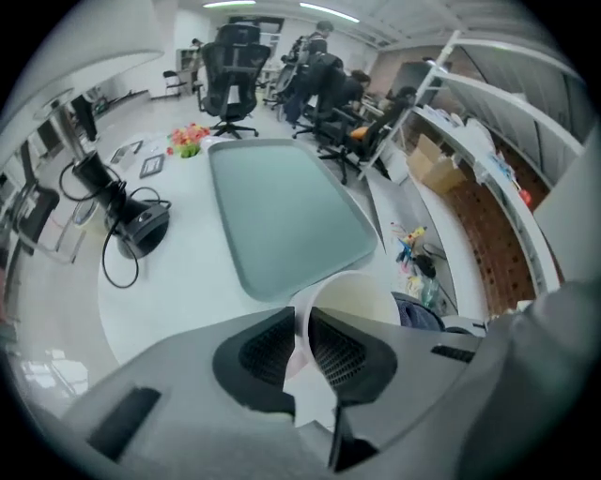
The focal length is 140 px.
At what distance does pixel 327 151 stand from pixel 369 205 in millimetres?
910

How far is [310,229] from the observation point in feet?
0.748

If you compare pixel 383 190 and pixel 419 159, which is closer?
pixel 419 159

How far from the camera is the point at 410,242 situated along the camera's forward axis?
100.5cm

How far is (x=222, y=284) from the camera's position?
0.508 ft

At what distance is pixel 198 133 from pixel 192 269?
20.86 inches

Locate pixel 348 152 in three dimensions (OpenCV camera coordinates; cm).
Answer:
(54.9, -96.5, 140.5)

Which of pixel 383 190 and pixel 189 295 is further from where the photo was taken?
pixel 383 190

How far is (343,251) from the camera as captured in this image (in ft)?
0.737

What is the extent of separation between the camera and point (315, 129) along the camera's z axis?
5.405 feet

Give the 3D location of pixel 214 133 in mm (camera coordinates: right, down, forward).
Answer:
(-899, -1112, 1169)

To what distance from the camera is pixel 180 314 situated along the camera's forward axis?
124 millimetres

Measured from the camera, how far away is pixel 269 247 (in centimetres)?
19.3

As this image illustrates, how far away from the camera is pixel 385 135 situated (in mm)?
1219

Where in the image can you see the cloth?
(424, 314)

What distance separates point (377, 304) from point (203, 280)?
0.633 feet

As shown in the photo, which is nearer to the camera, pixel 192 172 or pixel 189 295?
pixel 189 295

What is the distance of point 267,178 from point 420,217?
172.2 centimetres
